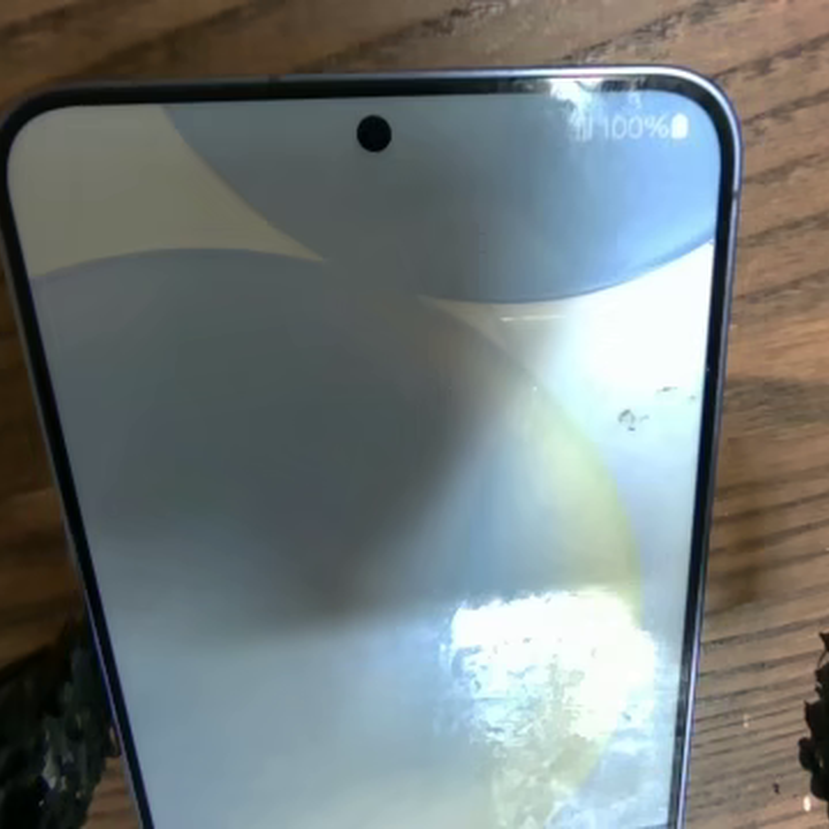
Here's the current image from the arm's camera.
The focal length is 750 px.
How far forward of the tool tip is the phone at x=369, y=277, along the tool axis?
0.3 inches.
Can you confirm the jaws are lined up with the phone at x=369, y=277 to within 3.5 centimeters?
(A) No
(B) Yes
A
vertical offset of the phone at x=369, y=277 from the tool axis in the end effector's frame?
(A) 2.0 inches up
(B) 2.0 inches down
A
